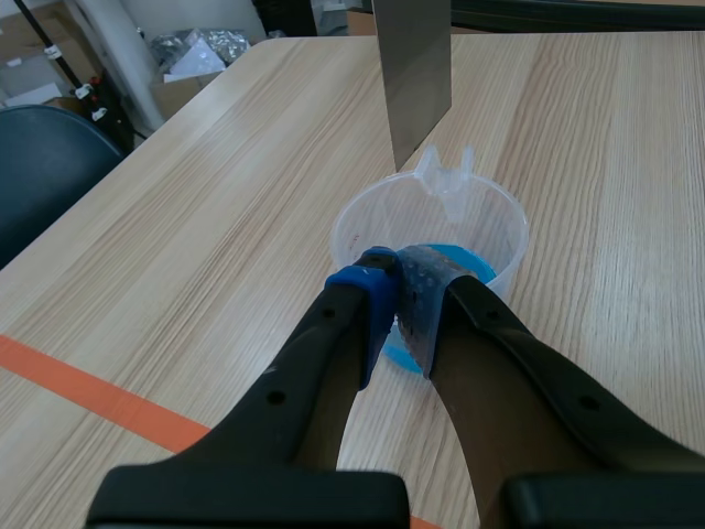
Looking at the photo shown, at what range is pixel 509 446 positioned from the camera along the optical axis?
8.2 cm

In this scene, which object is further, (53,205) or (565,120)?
(53,205)

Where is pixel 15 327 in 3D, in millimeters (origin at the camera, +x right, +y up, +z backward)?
(-272, -45, -343)

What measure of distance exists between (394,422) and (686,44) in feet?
1.58

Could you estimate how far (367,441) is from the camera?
0.768 feet

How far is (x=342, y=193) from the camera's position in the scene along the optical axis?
379 mm

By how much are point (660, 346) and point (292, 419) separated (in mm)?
251

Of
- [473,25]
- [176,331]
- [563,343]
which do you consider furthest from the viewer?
[473,25]

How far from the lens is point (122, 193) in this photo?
17.45 inches

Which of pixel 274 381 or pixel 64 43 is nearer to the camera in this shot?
pixel 274 381

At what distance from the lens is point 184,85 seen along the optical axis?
6.477ft

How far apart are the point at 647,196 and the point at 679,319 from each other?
0.11 meters

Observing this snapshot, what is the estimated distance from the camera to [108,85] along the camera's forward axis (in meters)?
2.10

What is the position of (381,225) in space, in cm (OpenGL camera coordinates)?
(1.4, 2.7, -24.8)

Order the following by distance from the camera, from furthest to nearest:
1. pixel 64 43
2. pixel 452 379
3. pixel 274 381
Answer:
pixel 64 43 > pixel 452 379 > pixel 274 381

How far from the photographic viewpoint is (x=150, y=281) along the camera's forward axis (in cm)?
34.9

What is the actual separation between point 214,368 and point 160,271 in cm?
11.8

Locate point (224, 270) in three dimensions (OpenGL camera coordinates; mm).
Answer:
(-104, 1, -342)

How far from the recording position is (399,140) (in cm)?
17.4

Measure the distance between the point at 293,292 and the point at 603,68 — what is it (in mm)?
386

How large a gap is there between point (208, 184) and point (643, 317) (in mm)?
376

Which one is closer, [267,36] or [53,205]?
[53,205]

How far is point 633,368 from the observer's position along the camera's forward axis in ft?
0.77
